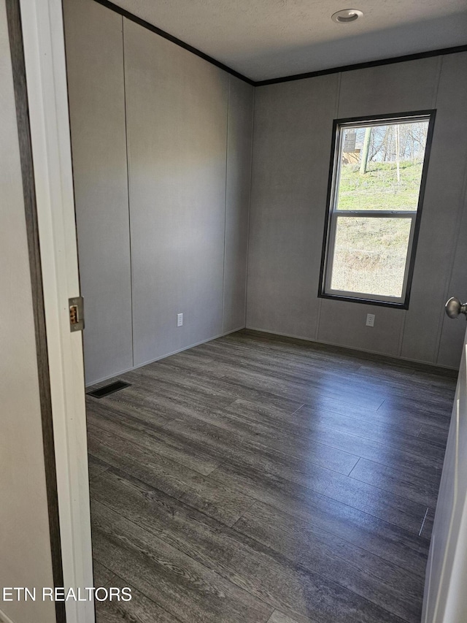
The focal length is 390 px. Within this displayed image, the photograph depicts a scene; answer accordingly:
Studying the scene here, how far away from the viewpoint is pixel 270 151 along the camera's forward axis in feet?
14.2

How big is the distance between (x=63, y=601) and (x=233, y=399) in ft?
6.26

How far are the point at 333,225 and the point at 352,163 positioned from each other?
0.63 meters

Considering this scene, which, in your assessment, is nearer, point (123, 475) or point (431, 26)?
point (123, 475)

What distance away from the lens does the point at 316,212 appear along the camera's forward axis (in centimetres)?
414

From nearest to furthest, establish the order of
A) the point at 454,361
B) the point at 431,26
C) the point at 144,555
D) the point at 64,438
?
the point at 64,438 < the point at 144,555 < the point at 431,26 < the point at 454,361

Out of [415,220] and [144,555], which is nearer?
[144,555]

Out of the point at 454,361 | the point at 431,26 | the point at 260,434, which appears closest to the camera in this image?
the point at 260,434

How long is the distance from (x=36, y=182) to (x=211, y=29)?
297cm

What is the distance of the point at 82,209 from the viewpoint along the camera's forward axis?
109 inches

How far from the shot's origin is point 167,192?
342 centimetres

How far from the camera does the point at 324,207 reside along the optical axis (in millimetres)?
4082

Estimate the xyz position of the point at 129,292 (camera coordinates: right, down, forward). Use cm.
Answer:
(-86, -16, 323)

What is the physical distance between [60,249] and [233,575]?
133 centimetres

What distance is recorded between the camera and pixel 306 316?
14.4 ft

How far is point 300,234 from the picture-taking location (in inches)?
168

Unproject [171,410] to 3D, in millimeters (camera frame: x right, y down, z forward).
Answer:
(-432, 682, 2701)

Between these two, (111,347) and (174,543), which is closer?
(174,543)

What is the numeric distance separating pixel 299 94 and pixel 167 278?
7.77 feet

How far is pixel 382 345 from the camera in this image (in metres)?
3.98

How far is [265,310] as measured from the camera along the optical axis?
4680mm

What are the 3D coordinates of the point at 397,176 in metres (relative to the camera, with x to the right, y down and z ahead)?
(1.56, -1.28, 3.71)

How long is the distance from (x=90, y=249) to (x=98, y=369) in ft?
3.10
